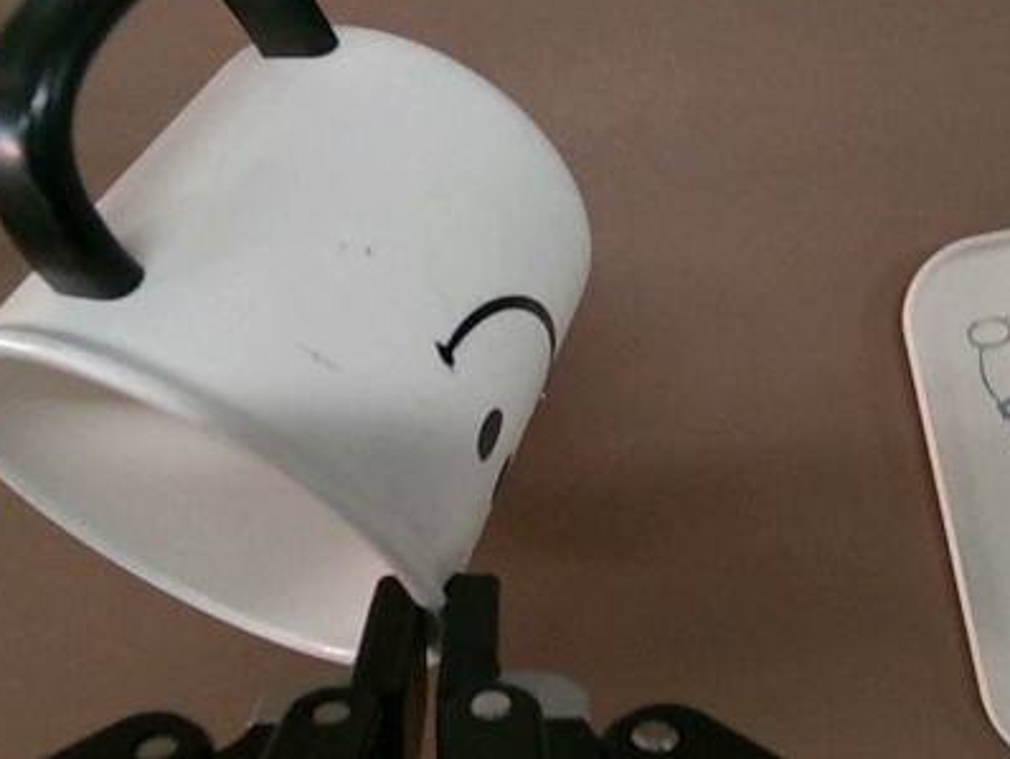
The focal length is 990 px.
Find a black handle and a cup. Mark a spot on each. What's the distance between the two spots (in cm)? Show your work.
Black handle: at (44, 49), depth ≈ 11.5 cm
Cup: at (265, 366), depth ≈ 13.4 cm
Offset in the image plane ≈ 4.5 cm
Depth offset = 13.4 - 11.5 = 1.9 cm
Total distance = √(offset in the image plane² + depth offset²) = √(4.5² + 1.9²) = 4.9 cm
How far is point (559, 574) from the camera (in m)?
0.41
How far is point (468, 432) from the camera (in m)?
0.15
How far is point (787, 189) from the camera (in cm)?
41.6
